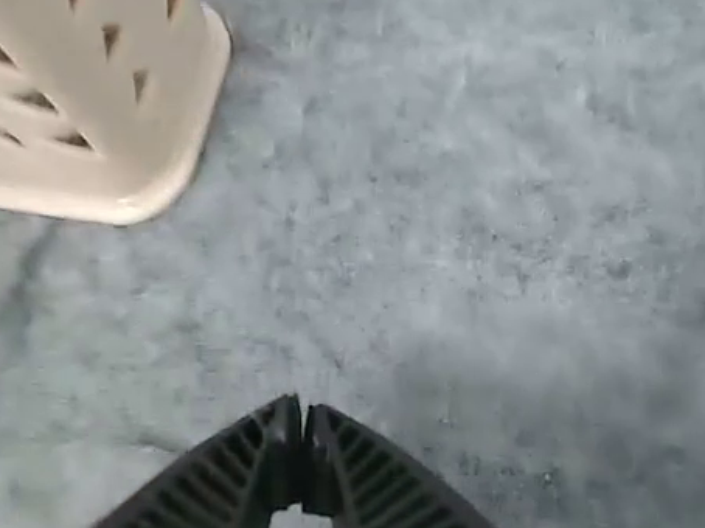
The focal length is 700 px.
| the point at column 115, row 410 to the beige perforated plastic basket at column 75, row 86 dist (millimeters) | 76 |
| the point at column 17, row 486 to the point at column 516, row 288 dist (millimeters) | 128 |
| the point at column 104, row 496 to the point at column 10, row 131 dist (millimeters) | 86 |
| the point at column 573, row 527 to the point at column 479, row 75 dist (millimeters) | 118 |
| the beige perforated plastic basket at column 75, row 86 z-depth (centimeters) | 14.9 |
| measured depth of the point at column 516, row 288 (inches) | 6.7 |
